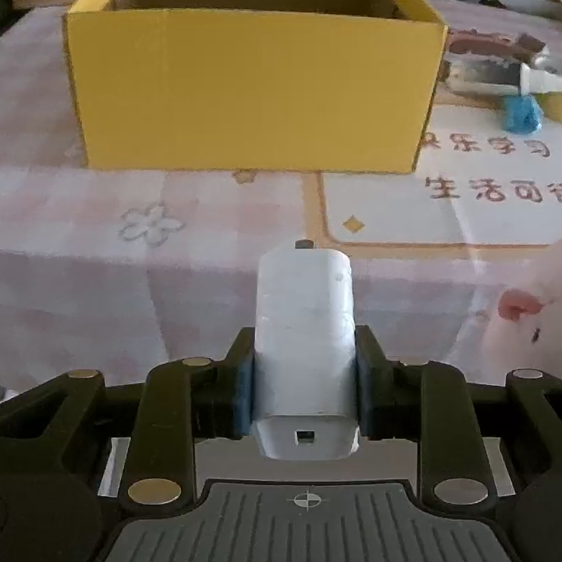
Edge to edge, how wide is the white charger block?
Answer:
approx. 2.4 centimetres
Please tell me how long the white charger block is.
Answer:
approx. 5.7 centimetres
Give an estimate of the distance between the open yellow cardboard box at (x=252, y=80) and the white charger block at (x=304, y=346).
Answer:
approx. 22.6 centimetres
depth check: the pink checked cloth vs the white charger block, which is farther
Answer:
the pink checked cloth
